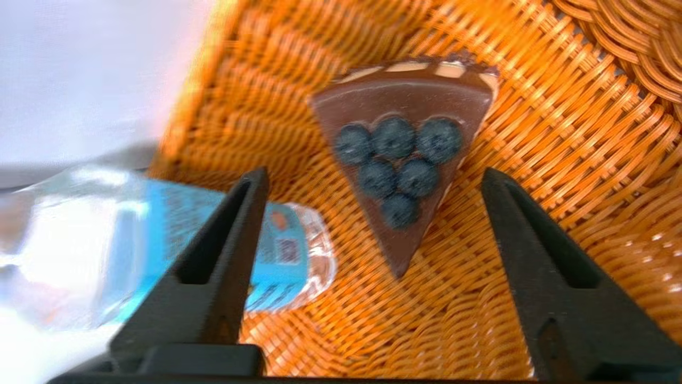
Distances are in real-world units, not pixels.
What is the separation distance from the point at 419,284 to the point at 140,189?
6.10 inches

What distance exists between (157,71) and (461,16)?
149mm

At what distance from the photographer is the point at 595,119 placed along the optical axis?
0.146 m

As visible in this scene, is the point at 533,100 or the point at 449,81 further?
the point at 533,100

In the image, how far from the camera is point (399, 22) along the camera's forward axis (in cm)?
17.3

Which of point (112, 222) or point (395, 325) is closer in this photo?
point (112, 222)

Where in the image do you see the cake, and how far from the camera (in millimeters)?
[399,176], 137 millimeters

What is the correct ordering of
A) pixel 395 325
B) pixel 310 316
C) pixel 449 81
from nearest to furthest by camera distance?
pixel 449 81
pixel 395 325
pixel 310 316

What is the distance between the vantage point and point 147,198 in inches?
6.00

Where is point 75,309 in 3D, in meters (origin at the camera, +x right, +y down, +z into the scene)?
(-0.107, 0.046, 0.137)

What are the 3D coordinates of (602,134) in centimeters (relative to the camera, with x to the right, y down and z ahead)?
(11.0, -2.5, 14.6)

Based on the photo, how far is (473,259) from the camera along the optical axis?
18.5 centimetres

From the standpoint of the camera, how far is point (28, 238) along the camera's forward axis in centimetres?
12.9

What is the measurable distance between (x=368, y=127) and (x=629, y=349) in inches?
3.99

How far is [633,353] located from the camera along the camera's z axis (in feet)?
0.197

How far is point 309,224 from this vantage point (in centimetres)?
21.5

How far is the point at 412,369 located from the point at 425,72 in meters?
0.150

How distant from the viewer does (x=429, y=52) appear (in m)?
0.177
